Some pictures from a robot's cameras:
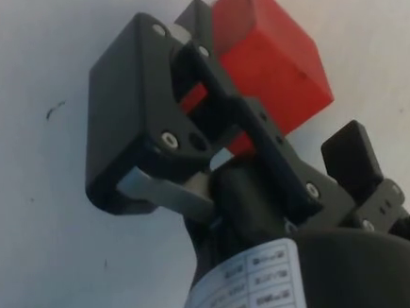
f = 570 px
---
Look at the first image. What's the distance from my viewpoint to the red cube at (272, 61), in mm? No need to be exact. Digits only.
219
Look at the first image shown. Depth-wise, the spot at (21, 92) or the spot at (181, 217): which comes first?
spot at (21, 92)
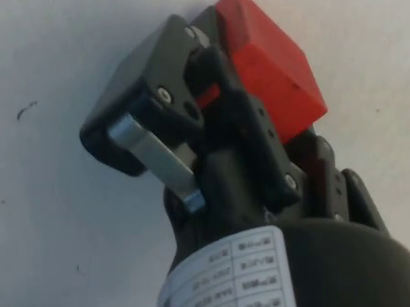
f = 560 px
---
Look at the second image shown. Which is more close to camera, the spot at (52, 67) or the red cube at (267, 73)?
red cube at (267, 73)
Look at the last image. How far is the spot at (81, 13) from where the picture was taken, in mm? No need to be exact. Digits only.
251
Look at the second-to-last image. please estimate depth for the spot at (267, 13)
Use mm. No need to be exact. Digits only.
233
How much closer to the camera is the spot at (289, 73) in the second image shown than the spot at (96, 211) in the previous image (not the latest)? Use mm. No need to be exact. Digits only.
133
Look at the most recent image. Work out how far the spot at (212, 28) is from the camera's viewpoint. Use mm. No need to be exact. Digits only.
220
